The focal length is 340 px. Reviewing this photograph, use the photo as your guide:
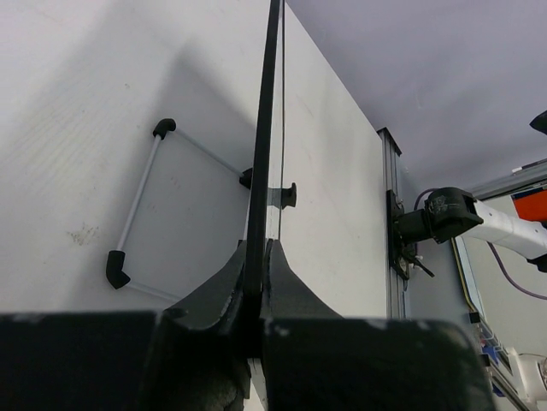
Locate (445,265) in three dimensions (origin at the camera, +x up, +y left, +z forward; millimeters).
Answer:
(-157, -484, 928)

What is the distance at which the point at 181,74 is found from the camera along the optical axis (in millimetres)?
340

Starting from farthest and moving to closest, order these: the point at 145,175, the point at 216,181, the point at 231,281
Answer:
1. the point at 216,181
2. the point at 145,175
3. the point at 231,281

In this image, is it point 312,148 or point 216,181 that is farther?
point 312,148

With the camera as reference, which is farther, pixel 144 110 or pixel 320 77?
pixel 320 77

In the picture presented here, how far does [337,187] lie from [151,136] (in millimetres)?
328

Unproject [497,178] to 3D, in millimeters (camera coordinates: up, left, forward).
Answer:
(85, -619, 914)

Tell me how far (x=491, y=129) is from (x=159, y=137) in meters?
0.825

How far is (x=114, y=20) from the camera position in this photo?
0.295m

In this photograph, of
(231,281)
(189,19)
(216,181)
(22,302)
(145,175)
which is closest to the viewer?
(231,281)

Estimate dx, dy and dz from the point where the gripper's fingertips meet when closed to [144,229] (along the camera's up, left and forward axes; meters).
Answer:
(0.002, 0.091, 0.104)

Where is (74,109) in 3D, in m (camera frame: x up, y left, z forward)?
(0.072, 0.142, 0.240)

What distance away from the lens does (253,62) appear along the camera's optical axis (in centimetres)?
46.1

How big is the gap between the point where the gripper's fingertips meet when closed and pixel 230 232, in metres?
0.176

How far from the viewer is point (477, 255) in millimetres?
1155

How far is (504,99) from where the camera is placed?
2.445 feet

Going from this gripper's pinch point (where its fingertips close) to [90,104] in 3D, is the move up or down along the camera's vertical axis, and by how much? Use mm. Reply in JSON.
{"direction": "up", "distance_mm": 96}

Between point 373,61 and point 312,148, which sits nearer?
point 312,148

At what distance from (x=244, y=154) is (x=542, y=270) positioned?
668 mm

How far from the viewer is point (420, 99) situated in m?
0.785

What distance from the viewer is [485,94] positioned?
0.745m

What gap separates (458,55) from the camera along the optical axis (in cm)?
69.7

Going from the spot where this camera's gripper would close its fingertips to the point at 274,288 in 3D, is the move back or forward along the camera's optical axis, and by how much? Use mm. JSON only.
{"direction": "back", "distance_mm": 58}

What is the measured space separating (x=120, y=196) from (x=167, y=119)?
3.54 inches

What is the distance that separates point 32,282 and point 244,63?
0.358 meters

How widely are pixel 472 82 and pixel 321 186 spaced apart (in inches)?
19.64

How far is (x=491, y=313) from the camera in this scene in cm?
120.3
